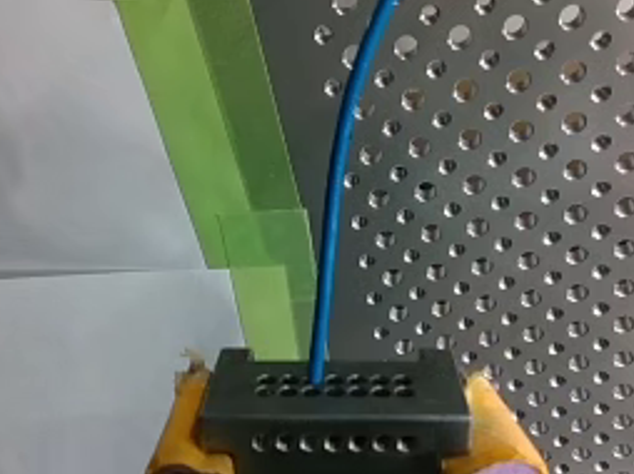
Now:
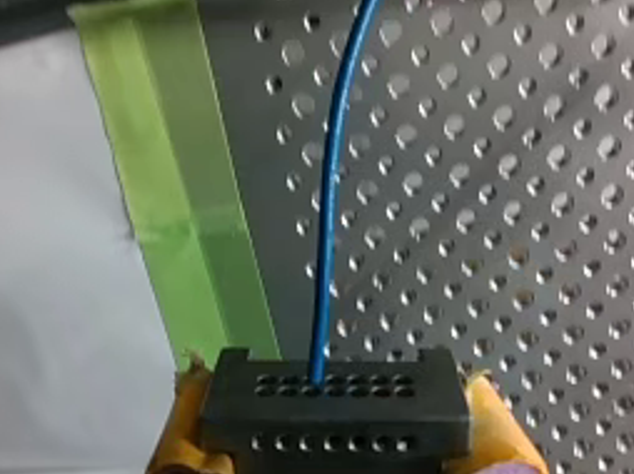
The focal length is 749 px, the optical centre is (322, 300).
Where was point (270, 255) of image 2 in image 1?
[273, 18]
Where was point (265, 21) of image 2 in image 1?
out of view
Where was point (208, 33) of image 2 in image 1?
out of view
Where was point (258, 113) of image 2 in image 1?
out of view
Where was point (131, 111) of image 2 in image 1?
out of view
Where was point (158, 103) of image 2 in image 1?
out of view
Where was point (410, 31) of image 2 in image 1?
out of view
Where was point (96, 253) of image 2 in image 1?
[67, 17]
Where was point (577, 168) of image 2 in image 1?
out of view
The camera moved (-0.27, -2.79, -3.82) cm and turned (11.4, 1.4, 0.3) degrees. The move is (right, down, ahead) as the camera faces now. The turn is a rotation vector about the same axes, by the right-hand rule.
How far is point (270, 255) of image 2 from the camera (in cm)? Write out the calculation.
In image 1: (273, 18)
Lens distortion: small
With the camera's turn undone = (273, 18) rotated by (-11.4, -1.4, -0.3) degrees = (257, 178)
Parallax in y = 178 - 255 = -77 px
Pixels from centre = 178 - 300 = -122 px
Depth = (focal length × move down - pixels from centre × move ahead) / parallax = (749 × (-2.79) - (-122) × (-3.82)) / (-77) = (-2089.71 - 466.04) / (-77) = -2555.75 / (-77) = 33.2 cm
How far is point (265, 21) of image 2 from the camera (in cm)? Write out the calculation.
In image 1: out of view, so can't triangulate
Depth ≈ 29.9 cm
